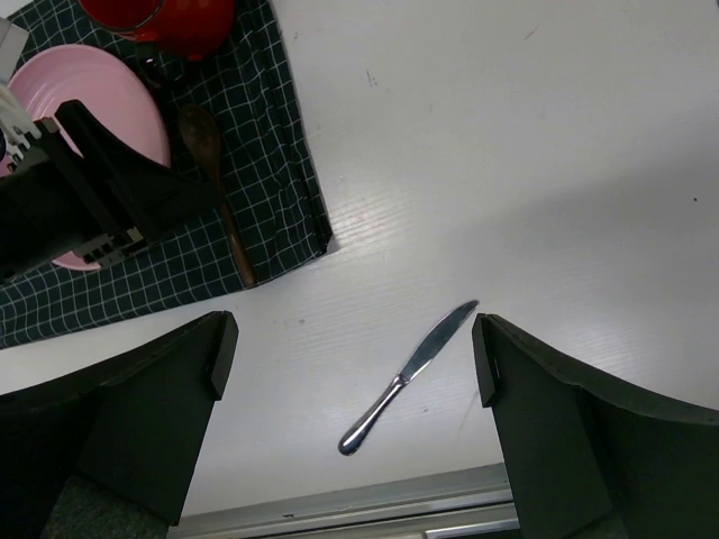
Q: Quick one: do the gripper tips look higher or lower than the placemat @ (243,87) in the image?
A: lower
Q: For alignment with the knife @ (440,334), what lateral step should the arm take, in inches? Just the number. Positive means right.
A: +2.5
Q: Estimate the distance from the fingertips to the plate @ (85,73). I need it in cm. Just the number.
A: 40.3
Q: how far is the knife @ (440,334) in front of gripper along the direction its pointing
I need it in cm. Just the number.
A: 11.2
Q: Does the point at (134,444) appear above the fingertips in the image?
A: no
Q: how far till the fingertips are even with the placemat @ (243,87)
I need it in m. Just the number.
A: 0.270
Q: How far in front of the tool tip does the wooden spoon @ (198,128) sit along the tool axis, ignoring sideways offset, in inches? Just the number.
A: 9.6
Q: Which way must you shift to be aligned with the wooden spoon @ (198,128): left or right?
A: left
